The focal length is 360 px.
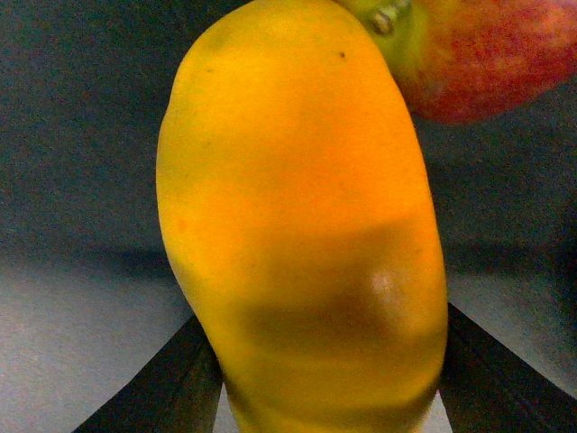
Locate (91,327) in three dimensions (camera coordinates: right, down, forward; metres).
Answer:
(-0.073, 0.039, 0.131)

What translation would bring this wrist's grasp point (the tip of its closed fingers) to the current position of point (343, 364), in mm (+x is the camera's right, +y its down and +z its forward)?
(2, 4, -34)

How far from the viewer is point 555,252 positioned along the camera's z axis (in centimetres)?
12.6

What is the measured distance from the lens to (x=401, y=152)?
6.7 cm

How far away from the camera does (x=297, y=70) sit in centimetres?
6.4

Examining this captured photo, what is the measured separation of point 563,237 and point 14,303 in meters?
0.200

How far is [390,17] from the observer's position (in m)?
0.071

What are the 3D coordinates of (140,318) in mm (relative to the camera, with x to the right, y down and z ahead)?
(-54, 36, 130)

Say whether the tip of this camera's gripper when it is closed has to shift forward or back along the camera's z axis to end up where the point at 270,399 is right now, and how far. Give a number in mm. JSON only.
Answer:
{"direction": "back", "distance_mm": 29}

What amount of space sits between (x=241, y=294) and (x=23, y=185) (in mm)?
110

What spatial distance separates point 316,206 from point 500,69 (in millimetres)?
47

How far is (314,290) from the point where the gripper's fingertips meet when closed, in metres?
0.038

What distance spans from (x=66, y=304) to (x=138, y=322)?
0.091 feet

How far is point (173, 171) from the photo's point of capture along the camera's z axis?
72mm

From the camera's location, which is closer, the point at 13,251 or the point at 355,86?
the point at 355,86

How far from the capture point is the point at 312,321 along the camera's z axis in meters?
0.065

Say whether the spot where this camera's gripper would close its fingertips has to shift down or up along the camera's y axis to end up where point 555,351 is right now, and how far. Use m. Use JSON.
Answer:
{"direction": "down", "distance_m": 0.024}

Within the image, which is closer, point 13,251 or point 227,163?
point 227,163

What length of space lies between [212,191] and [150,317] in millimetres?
84

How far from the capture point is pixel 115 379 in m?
0.132

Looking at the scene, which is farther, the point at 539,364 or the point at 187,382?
the point at 539,364

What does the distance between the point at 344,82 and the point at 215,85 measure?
0.024 m

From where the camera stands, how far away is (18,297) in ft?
0.431

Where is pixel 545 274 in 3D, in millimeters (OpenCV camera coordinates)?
(92, 19, 127)

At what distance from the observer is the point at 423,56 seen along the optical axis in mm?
73
